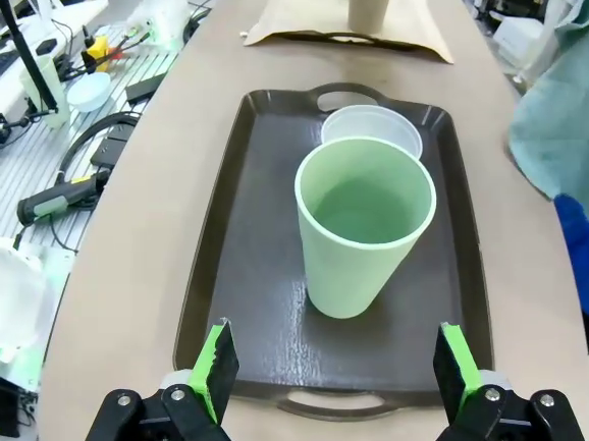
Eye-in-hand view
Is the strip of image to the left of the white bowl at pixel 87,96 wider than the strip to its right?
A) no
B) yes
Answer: A
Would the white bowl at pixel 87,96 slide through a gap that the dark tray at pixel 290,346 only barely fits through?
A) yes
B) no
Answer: A
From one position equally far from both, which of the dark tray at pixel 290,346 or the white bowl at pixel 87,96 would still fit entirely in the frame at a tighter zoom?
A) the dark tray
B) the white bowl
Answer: B
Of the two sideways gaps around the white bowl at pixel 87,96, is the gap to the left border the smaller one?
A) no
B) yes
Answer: B
